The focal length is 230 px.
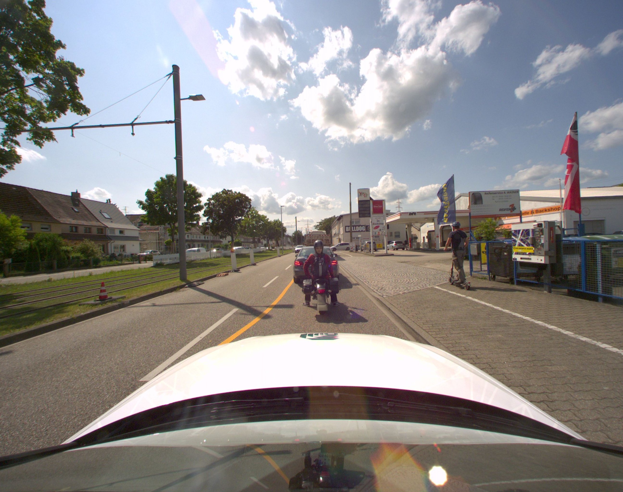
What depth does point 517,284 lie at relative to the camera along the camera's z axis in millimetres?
7331

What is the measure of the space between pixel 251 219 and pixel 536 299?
2181 inches

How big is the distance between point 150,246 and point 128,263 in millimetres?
23373

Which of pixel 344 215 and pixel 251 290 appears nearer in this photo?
pixel 251 290

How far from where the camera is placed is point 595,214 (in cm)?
2095

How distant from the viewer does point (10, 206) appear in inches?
1062

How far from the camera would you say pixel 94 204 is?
39167 mm

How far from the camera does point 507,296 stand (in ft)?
18.1

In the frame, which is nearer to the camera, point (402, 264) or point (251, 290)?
point (251, 290)

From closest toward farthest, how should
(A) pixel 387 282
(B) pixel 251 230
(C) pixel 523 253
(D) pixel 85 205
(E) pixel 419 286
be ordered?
1. (C) pixel 523 253
2. (E) pixel 419 286
3. (A) pixel 387 282
4. (D) pixel 85 205
5. (B) pixel 251 230

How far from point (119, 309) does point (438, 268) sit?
12.7 meters

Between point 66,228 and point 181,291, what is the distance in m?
36.0

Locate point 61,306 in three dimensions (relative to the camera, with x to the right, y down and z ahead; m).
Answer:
(-7.35, 1.78, 6.74)

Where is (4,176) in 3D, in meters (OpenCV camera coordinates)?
(-15.85, -3.43, 11.86)

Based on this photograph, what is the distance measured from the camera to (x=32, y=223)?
90.3 feet

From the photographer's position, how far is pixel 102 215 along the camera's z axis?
38907mm

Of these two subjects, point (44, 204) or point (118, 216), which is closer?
point (44, 204)

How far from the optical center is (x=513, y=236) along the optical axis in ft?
21.3

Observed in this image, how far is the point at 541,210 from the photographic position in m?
23.2

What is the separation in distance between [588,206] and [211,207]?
154 feet

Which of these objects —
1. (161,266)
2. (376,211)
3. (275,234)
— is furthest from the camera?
(275,234)

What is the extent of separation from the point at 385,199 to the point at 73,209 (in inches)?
1762

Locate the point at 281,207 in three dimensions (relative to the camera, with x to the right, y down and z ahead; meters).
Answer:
(-6.27, -6.64, 42.57)
